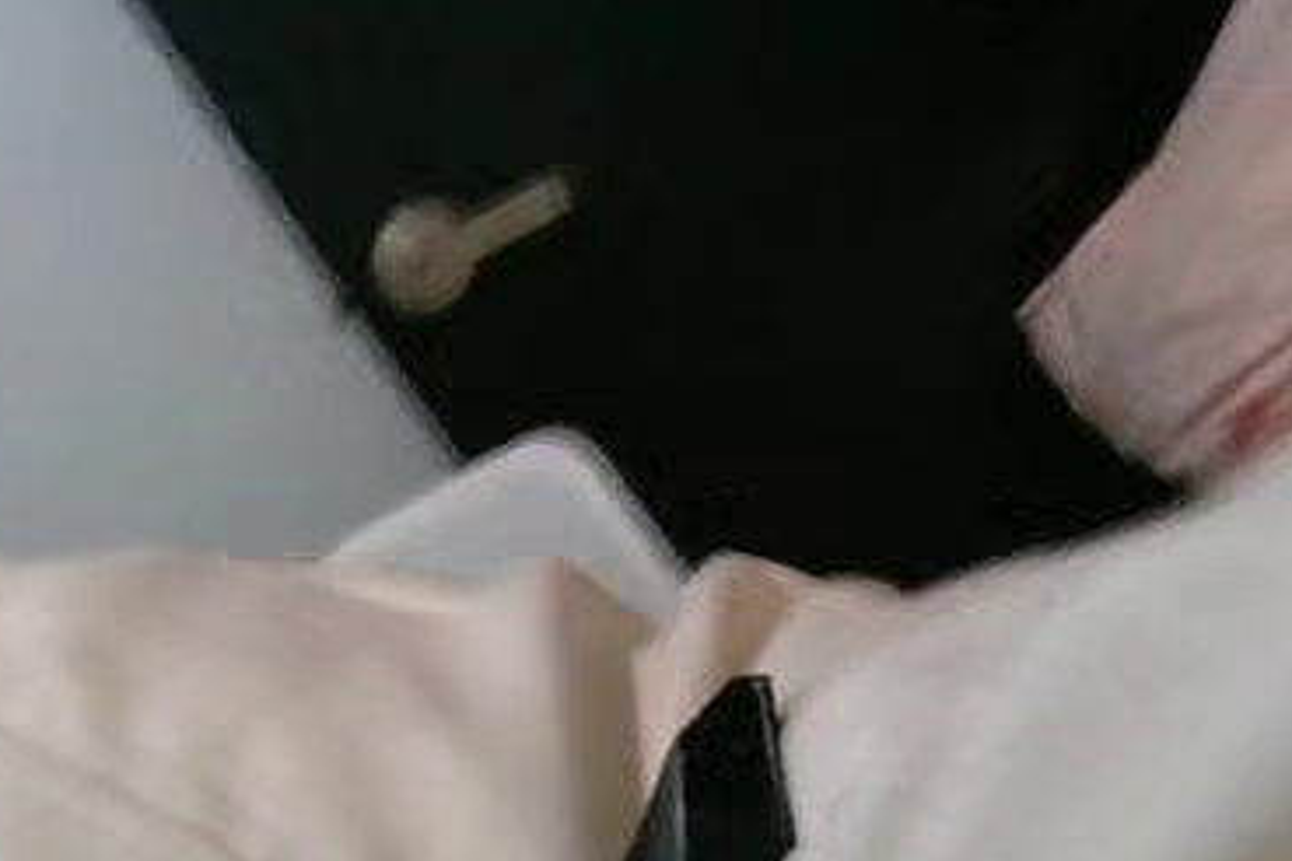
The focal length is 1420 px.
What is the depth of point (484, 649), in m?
0.134
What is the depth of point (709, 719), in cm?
9.4
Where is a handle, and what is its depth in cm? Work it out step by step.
Location: (460, 243)
Edges: (369, 269), (546, 229)
Apparent span = sqrt((546 - 369)**2 + (269 - 229)**2) = 181 px
Physical span ~ 12.5 cm
Distance from the camera = focal length * physical span / apparent span = 1420 * 12.5 / 181 = 98.1 cm
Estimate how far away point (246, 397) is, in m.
0.956
